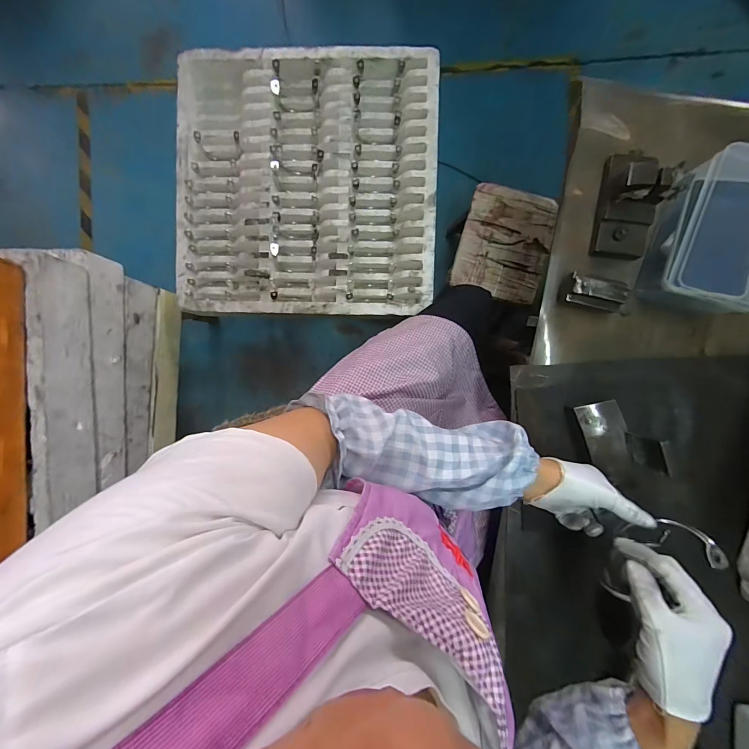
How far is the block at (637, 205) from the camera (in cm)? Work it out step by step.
Opposite edges: (644, 155), (624, 260)
Actual size: about 13.6 cm
Apparent size = sqrt((644 - 624)^2 + (260 - 155)^2) = 107 px
Focal length: about 350 px
Distance = focal length * actual size / apparent size = 350 * 13.6 / 107 = 44.5 cm
